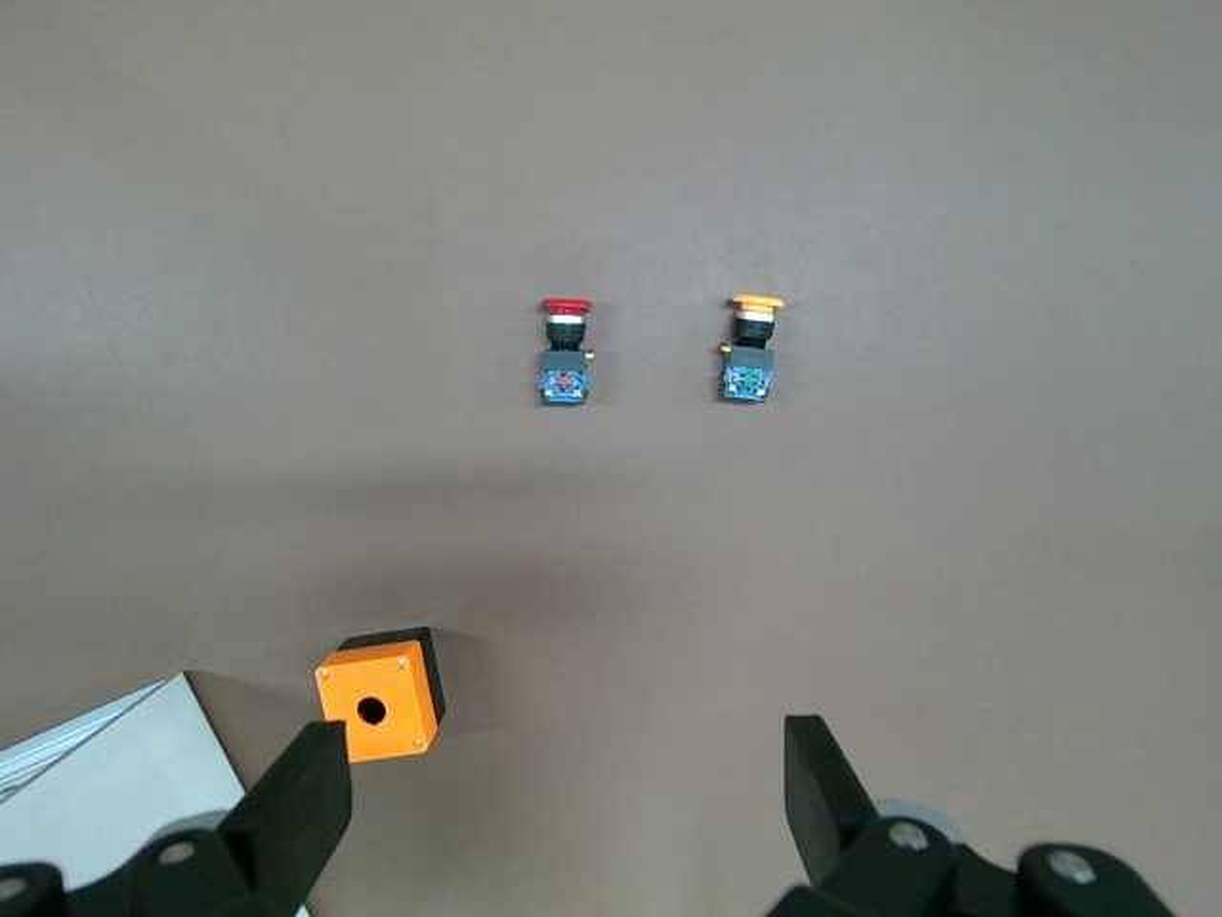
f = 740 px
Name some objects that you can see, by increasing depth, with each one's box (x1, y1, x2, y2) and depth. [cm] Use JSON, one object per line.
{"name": "small blue toy figure", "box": [720, 294, 785, 403], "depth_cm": 54.5}
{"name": "orange and black box", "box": [315, 627, 445, 762], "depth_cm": 54.5}
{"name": "small blue toy figure", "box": [538, 298, 596, 405], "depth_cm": 54.5}

